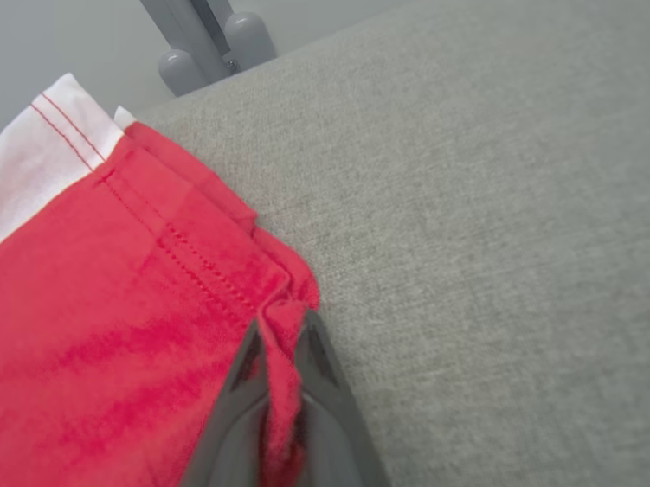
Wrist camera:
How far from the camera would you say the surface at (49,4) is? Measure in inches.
13.7
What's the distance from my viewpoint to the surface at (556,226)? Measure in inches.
3.7
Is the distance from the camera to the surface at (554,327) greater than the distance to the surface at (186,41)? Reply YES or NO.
NO
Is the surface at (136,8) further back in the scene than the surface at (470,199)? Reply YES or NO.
YES
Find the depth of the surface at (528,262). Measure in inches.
3.7
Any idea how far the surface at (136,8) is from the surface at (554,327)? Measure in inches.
16.7
